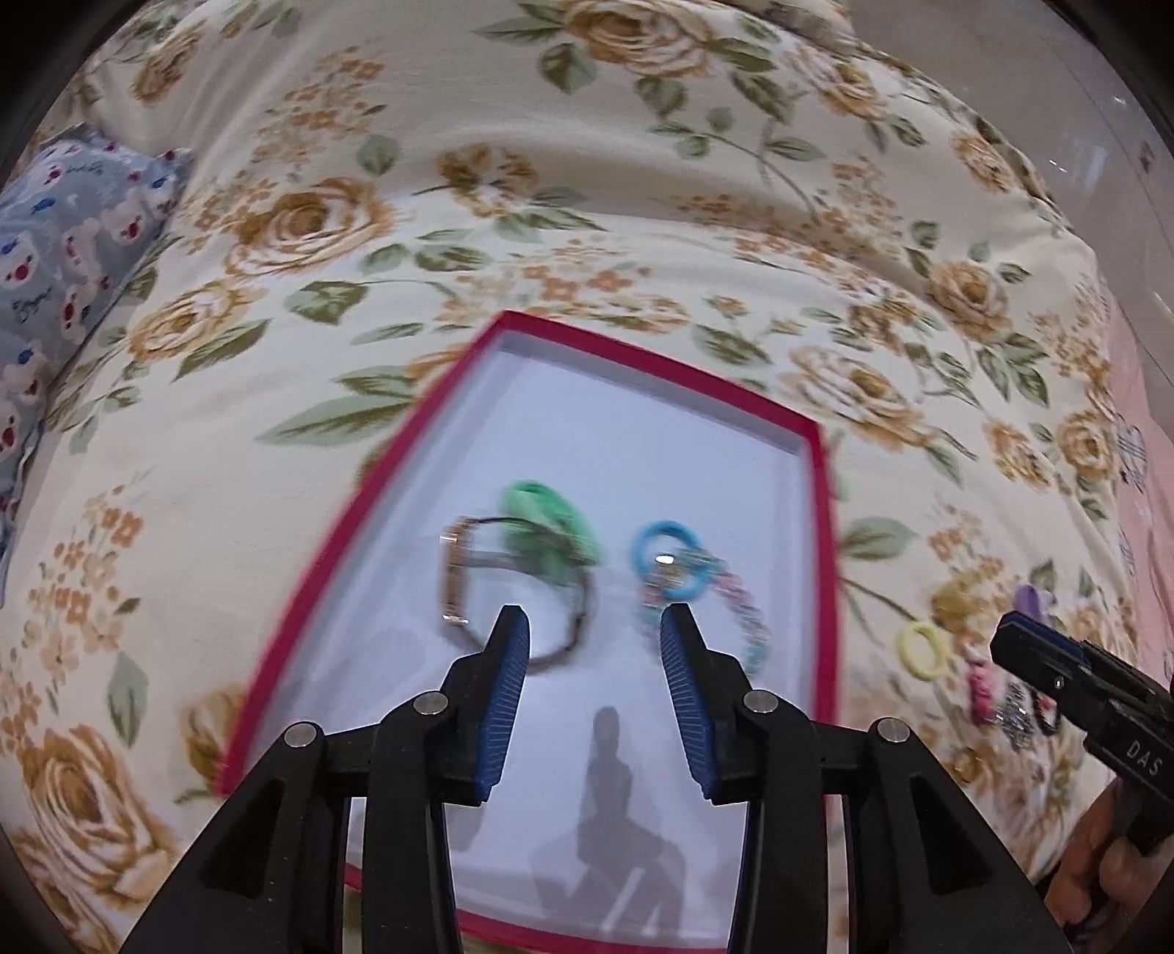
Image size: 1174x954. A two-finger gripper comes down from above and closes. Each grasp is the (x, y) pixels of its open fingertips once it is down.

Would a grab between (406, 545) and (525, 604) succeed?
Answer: Yes

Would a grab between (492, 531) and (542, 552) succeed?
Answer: No

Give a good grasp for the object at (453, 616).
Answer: [[429, 556], [497, 590]]

